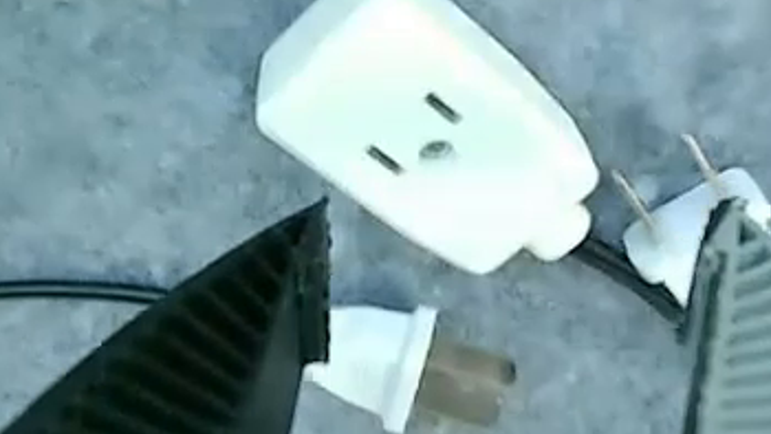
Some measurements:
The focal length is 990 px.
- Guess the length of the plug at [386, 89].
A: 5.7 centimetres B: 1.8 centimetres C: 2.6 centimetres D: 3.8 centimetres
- A
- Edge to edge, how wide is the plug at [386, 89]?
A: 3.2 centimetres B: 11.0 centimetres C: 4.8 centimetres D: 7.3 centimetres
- A
